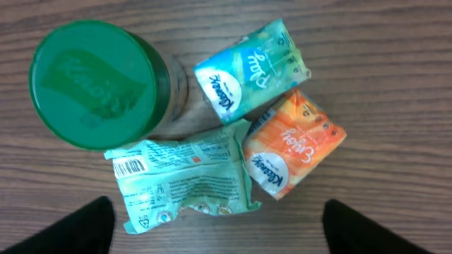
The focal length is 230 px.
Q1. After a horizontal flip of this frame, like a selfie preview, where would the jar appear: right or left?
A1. right

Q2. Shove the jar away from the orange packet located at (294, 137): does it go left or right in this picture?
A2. left

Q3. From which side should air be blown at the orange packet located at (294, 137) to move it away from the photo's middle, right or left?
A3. left

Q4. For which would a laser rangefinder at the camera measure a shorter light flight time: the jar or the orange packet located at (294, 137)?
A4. the jar

